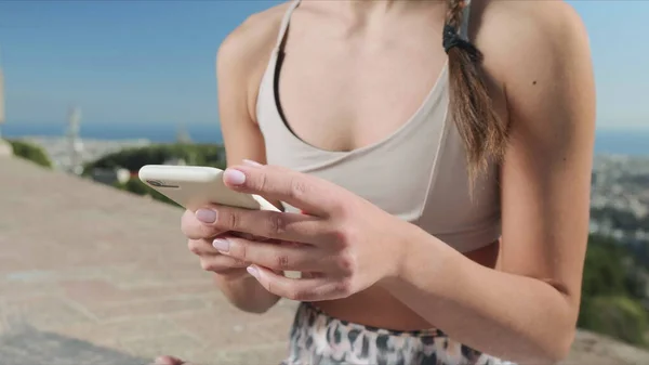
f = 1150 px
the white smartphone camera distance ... 37 inches.
